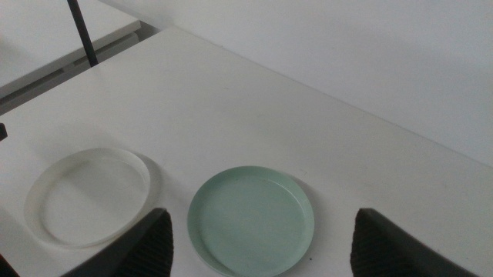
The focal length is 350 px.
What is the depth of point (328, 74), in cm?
70.5
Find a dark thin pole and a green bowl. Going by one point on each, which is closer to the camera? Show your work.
Dark thin pole: at (82, 37), depth ~ 76.7 cm
Green bowl: at (252, 223), depth ~ 50.6 cm
Comparison: 50.6 < 76.7
Answer: green bowl
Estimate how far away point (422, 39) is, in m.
0.548
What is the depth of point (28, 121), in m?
0.669
